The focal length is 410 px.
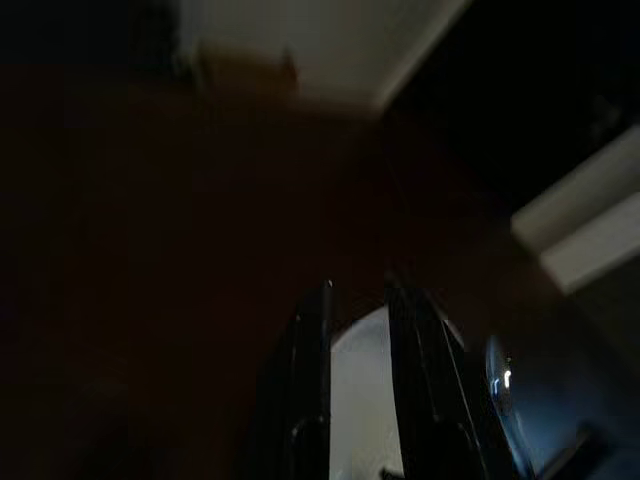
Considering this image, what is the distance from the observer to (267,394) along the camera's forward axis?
71mm

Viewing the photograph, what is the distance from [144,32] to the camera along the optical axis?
94.5cm

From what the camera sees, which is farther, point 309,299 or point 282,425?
point 309,299

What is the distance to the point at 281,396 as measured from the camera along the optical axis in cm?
7.0

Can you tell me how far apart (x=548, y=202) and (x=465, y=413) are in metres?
0.96

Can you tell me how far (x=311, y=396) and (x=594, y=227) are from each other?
952 mm

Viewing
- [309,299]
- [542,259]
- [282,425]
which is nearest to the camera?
[282,425]

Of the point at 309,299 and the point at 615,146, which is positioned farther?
the point at 615,146

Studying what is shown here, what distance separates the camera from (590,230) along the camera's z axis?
2.754ft

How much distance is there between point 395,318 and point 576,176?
39.05 inches

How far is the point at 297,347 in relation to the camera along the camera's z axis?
8.0cm

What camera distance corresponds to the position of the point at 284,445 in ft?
0.20

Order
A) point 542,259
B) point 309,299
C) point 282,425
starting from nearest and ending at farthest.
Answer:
point 282,425 → point 309,299 → point 542,259

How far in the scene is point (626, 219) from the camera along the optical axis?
81.6 centimetres

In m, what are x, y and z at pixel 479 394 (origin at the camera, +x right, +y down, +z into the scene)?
(0.027, 0.027, 0.070)

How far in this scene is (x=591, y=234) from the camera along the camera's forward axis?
838 millimetres

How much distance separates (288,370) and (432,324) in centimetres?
3.0

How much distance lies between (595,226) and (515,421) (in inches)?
24.27

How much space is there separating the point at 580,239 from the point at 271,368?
946 millimetres

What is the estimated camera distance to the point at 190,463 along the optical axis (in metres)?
0.21

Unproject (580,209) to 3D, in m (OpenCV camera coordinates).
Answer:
(0.556, -0.062, 0.870)

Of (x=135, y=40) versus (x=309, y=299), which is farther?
(x=135, y=40)

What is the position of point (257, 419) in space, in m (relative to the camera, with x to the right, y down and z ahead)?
(-0.011, 0.030, 0.067)
